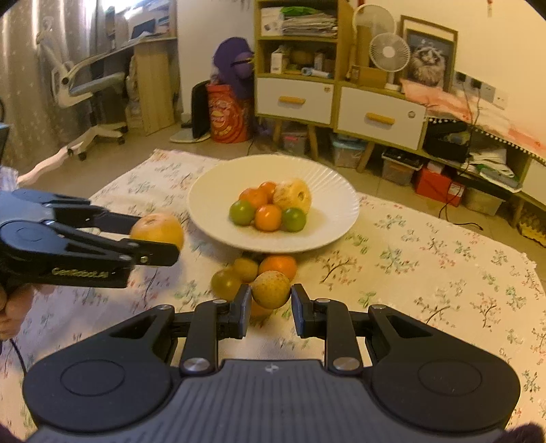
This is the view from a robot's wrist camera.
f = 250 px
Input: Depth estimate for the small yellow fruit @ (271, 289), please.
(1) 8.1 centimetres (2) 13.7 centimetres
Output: (2) 13.7 centimetres
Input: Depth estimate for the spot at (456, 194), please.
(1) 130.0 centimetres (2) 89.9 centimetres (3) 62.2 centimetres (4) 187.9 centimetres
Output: (2) 89.9 centimetres
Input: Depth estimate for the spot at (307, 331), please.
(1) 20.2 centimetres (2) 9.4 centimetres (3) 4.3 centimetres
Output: (2) 9.4 centimetres
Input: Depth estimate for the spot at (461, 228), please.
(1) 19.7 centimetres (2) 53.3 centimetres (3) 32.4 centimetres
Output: (3) 32.4 centimetres
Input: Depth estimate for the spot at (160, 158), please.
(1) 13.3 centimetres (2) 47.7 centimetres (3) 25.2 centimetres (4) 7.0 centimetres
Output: (2) 47.7 centimetres
